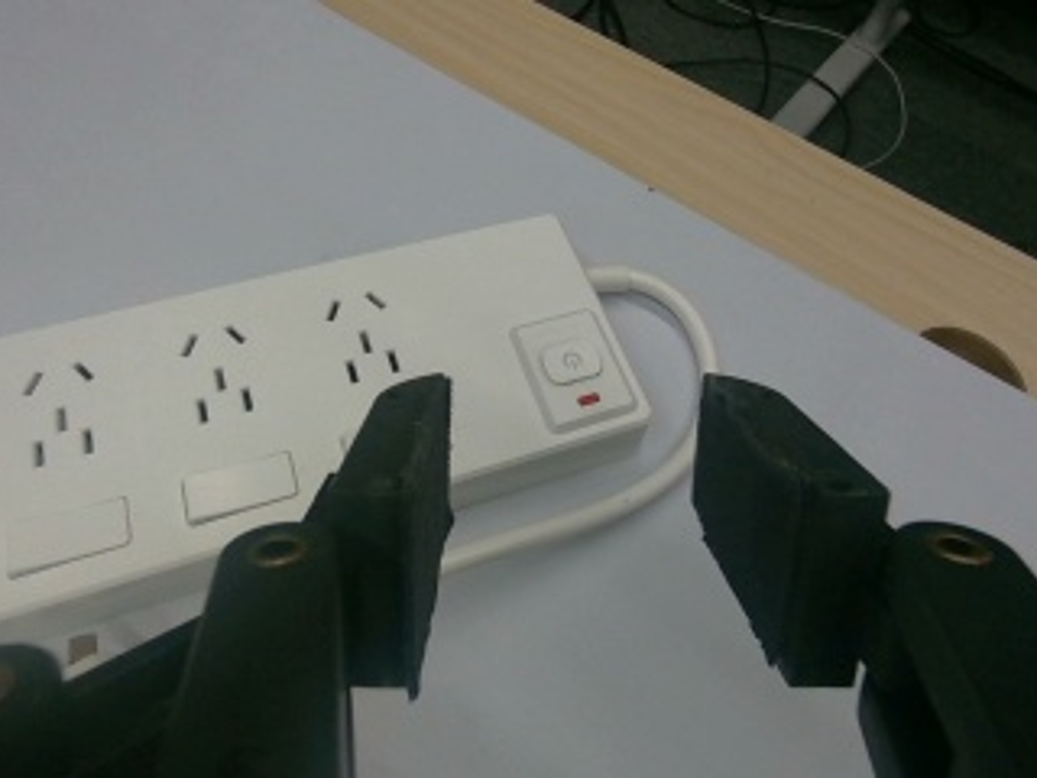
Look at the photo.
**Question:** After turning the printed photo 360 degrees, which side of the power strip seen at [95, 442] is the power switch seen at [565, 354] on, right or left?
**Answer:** Right

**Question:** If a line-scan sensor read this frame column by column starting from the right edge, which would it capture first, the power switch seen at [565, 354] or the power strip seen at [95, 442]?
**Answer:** The power switch

